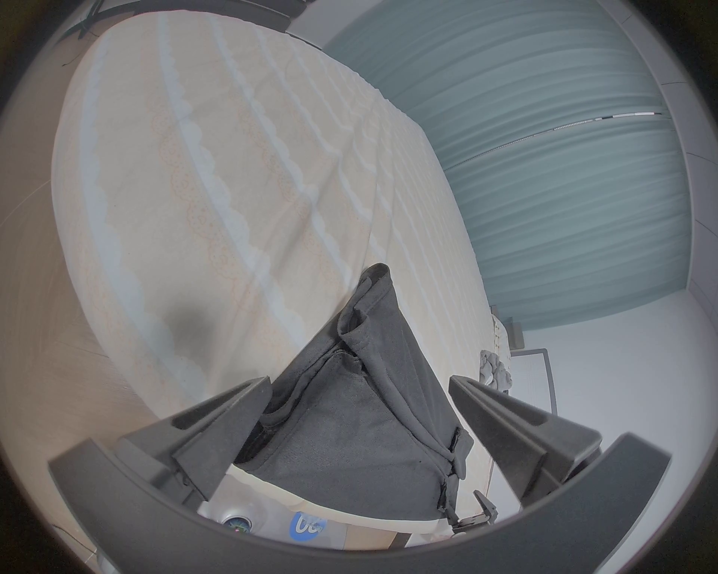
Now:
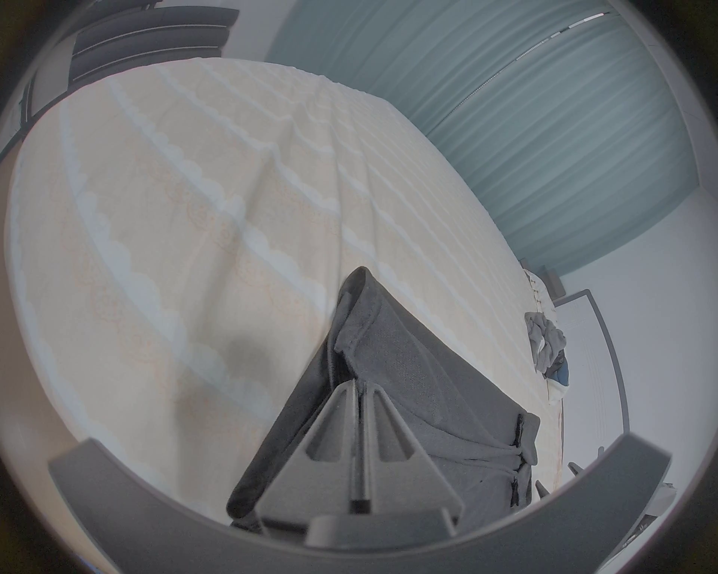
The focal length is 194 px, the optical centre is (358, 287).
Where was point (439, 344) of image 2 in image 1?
[411, 337]
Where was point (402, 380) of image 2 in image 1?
[385, 349]
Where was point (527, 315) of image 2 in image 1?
[483, 352]
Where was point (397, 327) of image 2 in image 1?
[389, 313]
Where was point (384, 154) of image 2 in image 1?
[407, 182]
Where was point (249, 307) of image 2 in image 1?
[306, 265]
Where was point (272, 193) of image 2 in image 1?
[332, 190]
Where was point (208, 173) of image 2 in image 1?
[293, 157]
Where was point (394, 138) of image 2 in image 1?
[418, 169]
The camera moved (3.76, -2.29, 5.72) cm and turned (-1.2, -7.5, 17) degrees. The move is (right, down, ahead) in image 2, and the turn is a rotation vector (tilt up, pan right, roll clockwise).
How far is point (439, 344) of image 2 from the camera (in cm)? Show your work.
In image 1: (411, 337)
Lens distortion: small
Corrected for the turn = (411, 337) rotated by (1.2, 7.5, -17) degrees = (451, 313)
Disparity in y = 313 − 344 = -31 px
Pixels from centre = 313 − 287 = 26 px
Depth = (focal length × move down − pixels from centre × move ahead) ÷ disparity = (194 × (-2.29) − 26 × 5.72) ÷ (-31) = (-444.26 − 148.72) ÷ (-31) = -592.98 ÷ (-31) = 19.1 cm
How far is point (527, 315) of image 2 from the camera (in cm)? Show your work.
In image 1: (483, 352)
Lens distortion: too large to triangulate
Depth ≈ 57.6 cm
